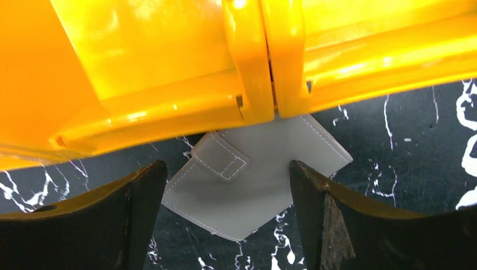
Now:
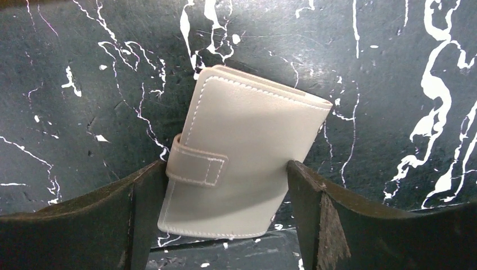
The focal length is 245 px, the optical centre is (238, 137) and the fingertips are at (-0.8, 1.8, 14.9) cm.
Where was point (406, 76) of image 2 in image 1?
[444, 160]
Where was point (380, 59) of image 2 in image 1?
[415, 149]
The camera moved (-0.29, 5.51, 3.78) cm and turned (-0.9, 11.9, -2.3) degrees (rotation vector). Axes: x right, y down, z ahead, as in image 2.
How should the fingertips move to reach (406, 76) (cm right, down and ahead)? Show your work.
In image 1: (444, 160)
Lens distortion: small
Without the rotation = (444, 160) rotated by (0.9, -11.9, 2.3) degrees = (368, 160)
Shift in y = 160 - 76 = 84 px
Pixels from centre = 160 - 137 = 23 px
Depth = (focal length · move down - pixels from centre · move ahead) / shift = (245 · 5.51 - 23 · 3.78) / 84 = (1349.95 - 86.94) / 84 = 1263.01 / 84 = 15.0 cm
Right of the camera = (x - centre x) · depth / focal length = (406 - 238) · 15.0 / 245 = 10.3 cm
Down from the camera = (y - centre y) · depth / focal length = (76 - 137) · 15.0 / 245 = -3.7 cm
Offset = (right, down, depth) - fingertips = (10.3, -3.7, 15.0) - (-0.8, 1.8, 14.9) = (11.1, -5.5, 0.1) cm
Would the fingertips close on that exact spot? no
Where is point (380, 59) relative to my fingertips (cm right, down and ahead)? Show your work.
In image 1: (415, 149)
Lens distortion: small
Without the rotation = (415, 149) rotated by (0.9, -11.9, 2.3) degrees = (346, 149)
Shift in y = 149 - 59 = 90 px
Pixels from centre = 149 - 137 = 12 px
Depth = (focal length · move down - pixels from centre · move ahead) / shift = (245 · 5.51 - 12 · 3.78) / 90 = (1349.95 - 45.36) / 90 = 1304.59 / 90 = 14.5 cm
Right of the camera = (x - centre x) · depth / focal length = (380 - 238) · 14.5 / 245 = 8.4 cm
Down from the camera = (y - centre y) · depth / focal length = (59 - 137) · 14.5 / 245 = -4.6 cm
Offset = (right, down, depth) - fingertips = (8.4, -4.6, 14.5) - (-0.8, 1.8, 14.9) = (9.2, -6.4, -0.4) cm
Would the fingertips close on that exact spot? no
